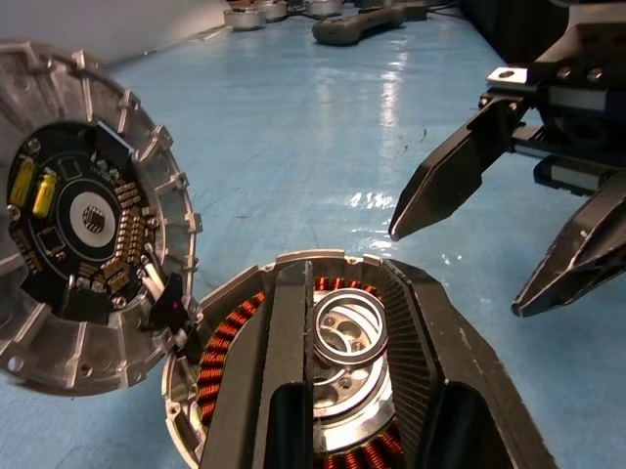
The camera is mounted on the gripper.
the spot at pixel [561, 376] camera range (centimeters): 14.3
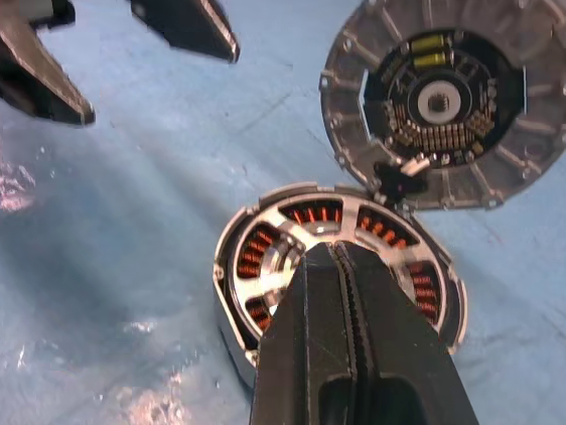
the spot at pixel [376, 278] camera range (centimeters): 7.9
